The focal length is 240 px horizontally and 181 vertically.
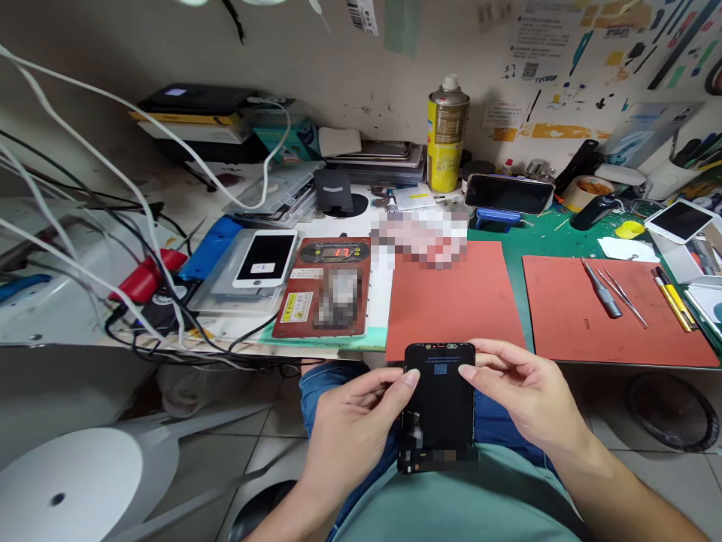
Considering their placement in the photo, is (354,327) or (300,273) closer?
(354,327)

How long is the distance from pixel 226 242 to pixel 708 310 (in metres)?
0.783

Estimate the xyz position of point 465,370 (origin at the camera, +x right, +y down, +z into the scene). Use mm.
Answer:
(98, 129, 214)

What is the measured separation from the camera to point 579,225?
1.174 ft

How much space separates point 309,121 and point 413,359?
0.586 metres

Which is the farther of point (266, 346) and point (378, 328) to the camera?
point (266, 346)

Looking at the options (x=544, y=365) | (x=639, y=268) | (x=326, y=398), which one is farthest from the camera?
(x=639, y=268)

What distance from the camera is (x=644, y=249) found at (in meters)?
0.304

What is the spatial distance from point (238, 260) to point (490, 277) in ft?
1.276

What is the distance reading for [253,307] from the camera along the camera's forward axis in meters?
0.421

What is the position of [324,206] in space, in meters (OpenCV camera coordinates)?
(-0.059, -0.153, 0.473)

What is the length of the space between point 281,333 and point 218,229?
0.889 ft

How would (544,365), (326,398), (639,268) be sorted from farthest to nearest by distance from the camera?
(639,268)
(326,398)
(544,365)

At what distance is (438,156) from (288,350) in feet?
1.605

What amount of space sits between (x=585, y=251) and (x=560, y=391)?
34.2 centimetres

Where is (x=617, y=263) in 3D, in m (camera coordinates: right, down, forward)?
(0.433, -0.017, 0.300)

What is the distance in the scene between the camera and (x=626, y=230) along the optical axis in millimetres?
321

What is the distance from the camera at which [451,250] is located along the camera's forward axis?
15.29 inches

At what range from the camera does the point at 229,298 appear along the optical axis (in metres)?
0.425

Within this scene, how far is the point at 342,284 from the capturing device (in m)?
0.341

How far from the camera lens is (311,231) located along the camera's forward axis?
472mm

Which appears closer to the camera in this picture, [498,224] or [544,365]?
[544,365]

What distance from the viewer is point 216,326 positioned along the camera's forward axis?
1.369 ft
